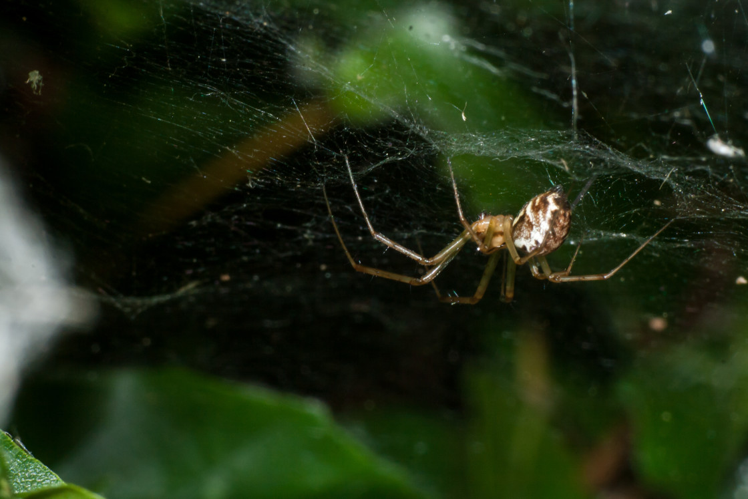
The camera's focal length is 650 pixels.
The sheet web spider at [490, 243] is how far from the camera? 4.0 centimeters.
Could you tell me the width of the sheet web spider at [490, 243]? 0.9 centimeters.
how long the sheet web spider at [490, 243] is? 2.0 centimeters.
